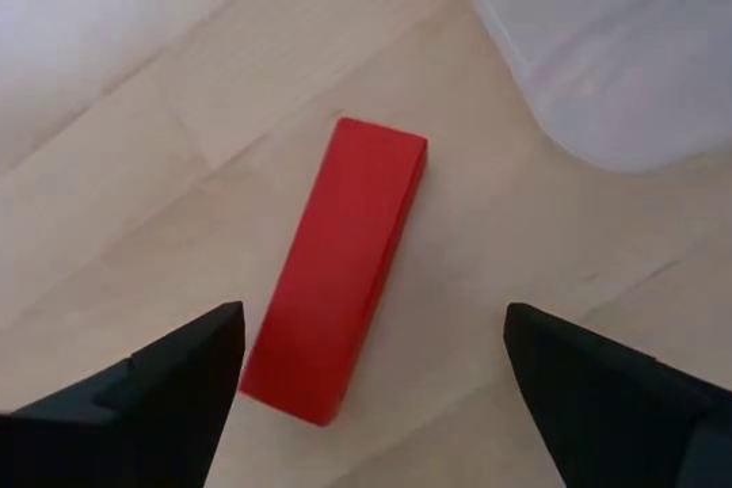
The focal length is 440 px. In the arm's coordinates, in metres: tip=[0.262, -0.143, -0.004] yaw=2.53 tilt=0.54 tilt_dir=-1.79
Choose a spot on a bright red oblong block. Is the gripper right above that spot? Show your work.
Bright red oblong block: pixel (338, 269)
Going straight down, the gripper lands at: (384, 313)
Offset right in the picture ≈ -0.010 m
Offset up in the picture ≈ 0.011 m
Picture right, in the arm's axes = (cos(yaw), sin(yaw)) = (cos(2.53), sin(2.53)) = (-0.819, 0.574)
Picture up, in the arm's axes = (-sin(yaw), cos(yaw)) = (-0.574, -0.819)
Move = offset right × picture right + offset up × picture up = -0.010 × (-0.819, 0.574) + 0.011 × (-0.574, -0.819) = (0.002, -0.015) m
New position = tip + move = (0.262, -0.143) + (0.002, -0.015) = (0.264, -0.158) m
Length of the move = √(0.002² + (-0.015)²) = 0.015 m
Lined up (within 0.02 m)? 0.015 < 0.02, so yes
